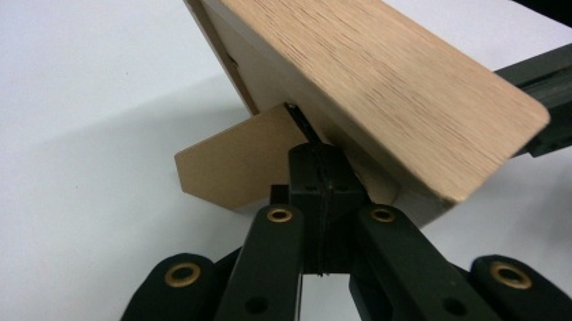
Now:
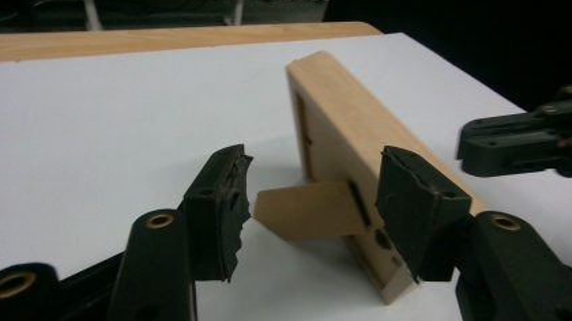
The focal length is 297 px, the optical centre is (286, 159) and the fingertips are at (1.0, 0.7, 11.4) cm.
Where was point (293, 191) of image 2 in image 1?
[216, 141]
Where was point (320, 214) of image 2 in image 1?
[263, 163]
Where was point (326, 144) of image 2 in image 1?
[253, 61]
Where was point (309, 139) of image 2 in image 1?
[233, 58]
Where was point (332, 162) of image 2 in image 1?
[267, 82]
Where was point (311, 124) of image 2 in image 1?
[226, 38]
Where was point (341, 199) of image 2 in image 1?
[284, 135]
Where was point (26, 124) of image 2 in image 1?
out of view
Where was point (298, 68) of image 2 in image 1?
out of view
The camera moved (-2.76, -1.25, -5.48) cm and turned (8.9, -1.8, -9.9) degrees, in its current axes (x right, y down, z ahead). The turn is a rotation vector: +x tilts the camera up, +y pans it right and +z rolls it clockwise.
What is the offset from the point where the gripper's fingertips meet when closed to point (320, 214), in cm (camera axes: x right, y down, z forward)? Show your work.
Match in image 1: (263, 163)
Lens distortion: small
With the camera's turn undone = (263, 163) rotated by (-8.9, 1.8, 9.9) degrees = (268, 206)
Shift in x = 268 − 320 = -52 px
Pixels from centre = 268 − 286 = -18 px
Depth = (focal length × move right − pixels from centre × move ahead) ÷ shift = (297 × (-2.76) − (-18) × (-5.48)) ÷ (-52) = (-819.72 − 98.64) ÷ (-52) = -918.36 ÷ (-52) = 17.7 cm
Right of the camera = (x − centre x) × depth ÷ focal length = (320 − 286) × 17.7 ÷ 297 = 2.0 cm
Down from the camera = (y − centre y) × depth ÷ focal length = (214 − 159) × 17.7 ÷ 297 = 3.3 cm
Offset = (right, down, depth) − fingertips = (2.0, 3.3, 17.7) − (1.0, 0.7, 11.4) = (1.0, 2.6, 6.3) cm
Between the fingers? no
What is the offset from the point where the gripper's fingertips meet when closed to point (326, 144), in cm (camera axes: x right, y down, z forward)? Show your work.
Match in image 1: (253, 61)
Lens distortion: small
With the camera's turn undone = (253, 61) rotated by (-8.9, 1.8, 9.9) degrees = (276, 107)
Shift in x = 276 − 326 = -50 px
Pixels from centre = 276 − 286 = -10 px
Depth = (focal length × move right − pixels from centre × move ahead) ÷ shift = (297 × (-2.76) − (-10) × (-5.48)) ÷ (-50) = (-819.72 − 54.8) ÷ (-50) = -874.52 ÷ (-50) = 17.5 cm
Right of the camera = (x − centre x) × depth ÷ focal length = (326 − 286) × 17.5 ÷ 297 = 2.4 cm
Down from the camera = (y − centre y) × depth ÷ focal length = (144 − 159) × 17.5 ÷ 297 = -0.9 cm
Offset = (right, down, depth) − fingertips = (2.4, -0.9, 17.5) − (1.0, 0.7, 11.4) = (1.4, -1.6, 6.1) cm
Between the fingers? no
